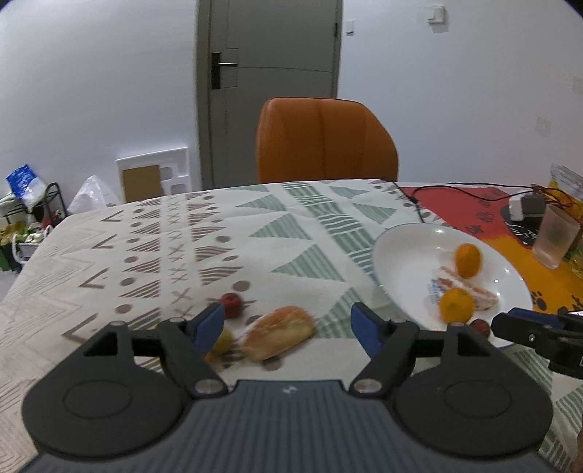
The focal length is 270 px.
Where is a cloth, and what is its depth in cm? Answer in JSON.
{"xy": [138, 263], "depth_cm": 29.5}
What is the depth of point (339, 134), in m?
0.782
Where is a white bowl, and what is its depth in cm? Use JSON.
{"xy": [410, 253], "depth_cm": 31.1}
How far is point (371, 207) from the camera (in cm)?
44.8
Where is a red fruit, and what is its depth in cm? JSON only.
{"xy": [231, 301], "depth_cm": 23.8}
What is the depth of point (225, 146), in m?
1.564
